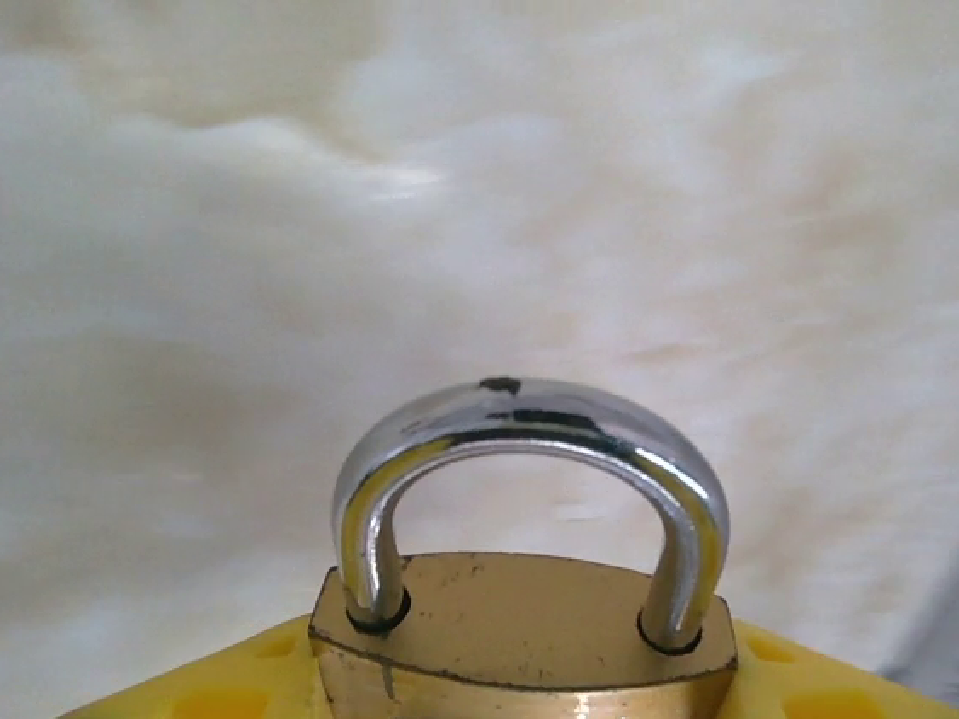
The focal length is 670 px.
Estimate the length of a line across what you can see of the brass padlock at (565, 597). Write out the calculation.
True size: about 4.6 cm
Edges: (319, 597), (716, 597)
Size in pixels = 716 - 319 = 397 px
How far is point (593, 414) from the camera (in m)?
0.066
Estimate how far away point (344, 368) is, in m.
0.118
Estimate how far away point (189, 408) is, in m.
0.104
